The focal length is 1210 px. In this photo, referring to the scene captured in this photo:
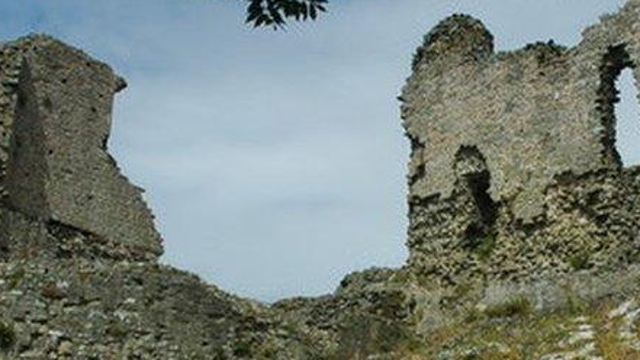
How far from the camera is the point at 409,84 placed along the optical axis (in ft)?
93.0

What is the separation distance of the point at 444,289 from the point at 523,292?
193 centimetres

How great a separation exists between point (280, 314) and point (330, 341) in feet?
4.08

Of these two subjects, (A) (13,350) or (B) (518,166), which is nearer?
(A) (13,350)

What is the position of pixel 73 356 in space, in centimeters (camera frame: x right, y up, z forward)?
(-380, -273, 1892)

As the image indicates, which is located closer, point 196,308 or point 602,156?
point 196,308

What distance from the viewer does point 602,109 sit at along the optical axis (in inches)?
976

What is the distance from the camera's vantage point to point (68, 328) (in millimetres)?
19091

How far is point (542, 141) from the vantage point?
25.5 metres

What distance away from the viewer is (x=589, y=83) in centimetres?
2506

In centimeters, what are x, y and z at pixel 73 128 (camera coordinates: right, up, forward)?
(-577, 119, 2908)

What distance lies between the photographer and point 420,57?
92.8 feet

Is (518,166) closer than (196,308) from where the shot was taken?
No

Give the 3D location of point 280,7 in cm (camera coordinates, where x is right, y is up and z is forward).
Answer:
(-27, 120, 857)

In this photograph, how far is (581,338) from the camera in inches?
755

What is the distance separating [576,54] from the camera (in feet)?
83.6

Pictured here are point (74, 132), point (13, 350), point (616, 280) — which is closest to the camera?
point (13, 350)

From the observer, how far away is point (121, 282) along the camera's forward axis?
64.6ft

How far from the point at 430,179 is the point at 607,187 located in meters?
4.54

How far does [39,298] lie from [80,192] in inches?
384

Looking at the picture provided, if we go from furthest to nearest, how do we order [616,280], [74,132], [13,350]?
[74,132] → [616,280] → [13,350]

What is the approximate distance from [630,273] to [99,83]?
14105 mm

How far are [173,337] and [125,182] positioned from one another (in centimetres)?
1078
